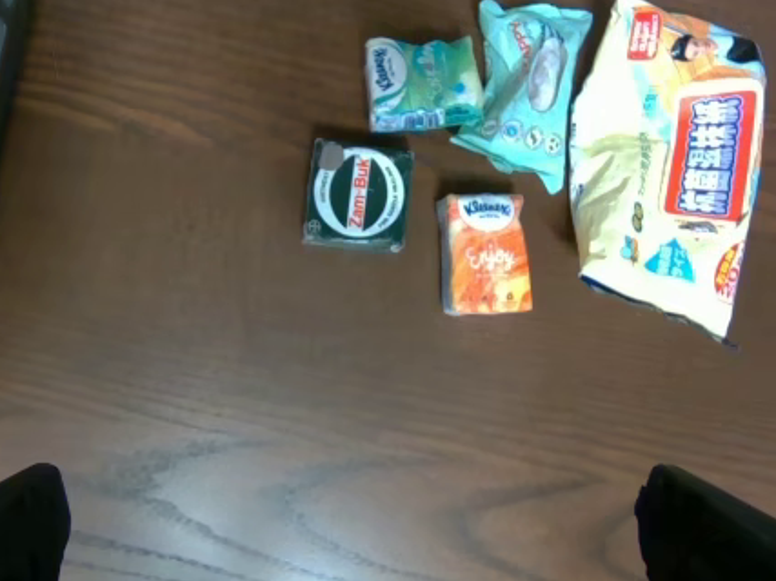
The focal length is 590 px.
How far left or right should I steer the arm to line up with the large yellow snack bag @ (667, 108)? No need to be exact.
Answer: right by 21 centimetres
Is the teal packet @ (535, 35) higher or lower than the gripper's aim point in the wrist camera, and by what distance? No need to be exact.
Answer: up by 5 centimetres
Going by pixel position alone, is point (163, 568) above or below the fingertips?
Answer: below
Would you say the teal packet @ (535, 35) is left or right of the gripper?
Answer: right
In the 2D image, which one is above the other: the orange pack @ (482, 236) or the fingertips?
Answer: the orange pack @ (482, 236)
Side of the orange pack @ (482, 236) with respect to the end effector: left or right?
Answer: right
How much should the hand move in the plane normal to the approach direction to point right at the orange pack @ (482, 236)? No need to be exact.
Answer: right by 8 centimetres, then down by 6 centimetres
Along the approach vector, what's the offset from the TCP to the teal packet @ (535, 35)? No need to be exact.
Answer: about 33 centimetres
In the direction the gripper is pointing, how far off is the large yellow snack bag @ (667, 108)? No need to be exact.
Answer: about 33 centimetres
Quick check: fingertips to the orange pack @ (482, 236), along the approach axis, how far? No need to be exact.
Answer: about 27 centimetres
